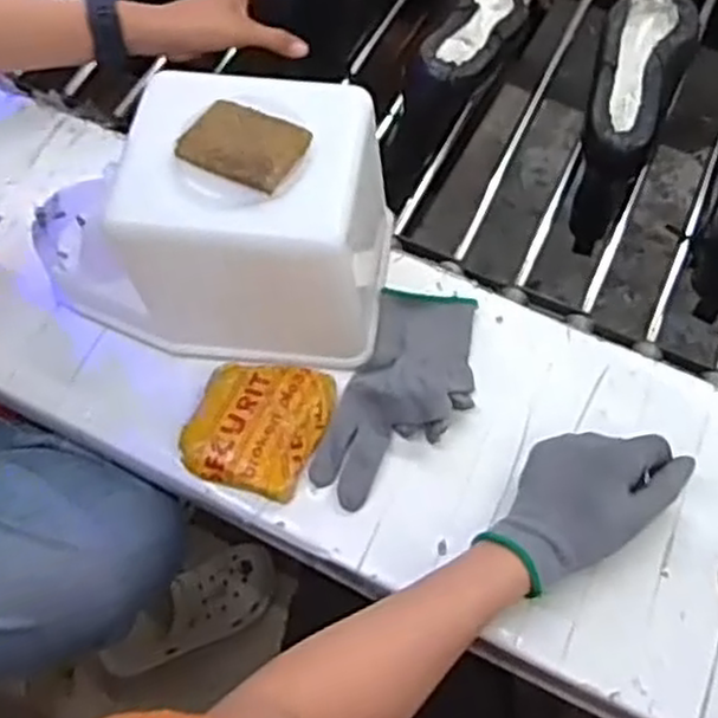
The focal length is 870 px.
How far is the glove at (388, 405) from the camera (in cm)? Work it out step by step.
Edges: (449, 296), (356, 511)
Actual span ≈ 16.6 cm
Span in the image = √((449 − 356)² + (511 − 296)²) = 234 px
Depth = focal length × actual span ÷ span in the image = 870 × 16.6 ÷ 234 = 61.7 cm
